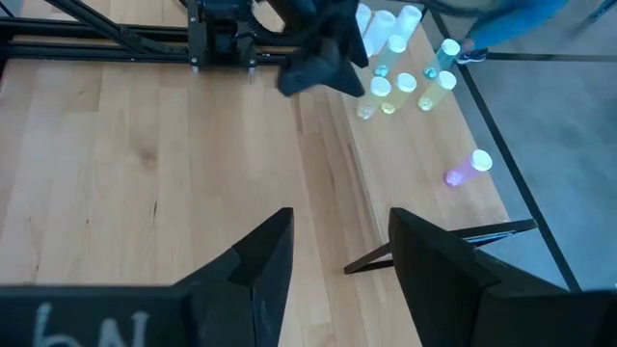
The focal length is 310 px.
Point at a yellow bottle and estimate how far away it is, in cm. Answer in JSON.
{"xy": [406, 81], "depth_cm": 40.4}
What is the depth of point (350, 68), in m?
0.305
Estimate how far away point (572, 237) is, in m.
1.763
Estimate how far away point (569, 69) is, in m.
2.527
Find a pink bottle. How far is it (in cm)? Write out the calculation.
Position in the image: (476, 164)
Opposite edges: (448, 185), (488, 155)
Size in the image = √((488 - 448)² + (185 - 155)²) = 50 px
Physical size ≈ 6.5 cm
Distance from the camera = focal length × physical size / size in the image = 310 × 6.5 / 50 = 40.3 cm
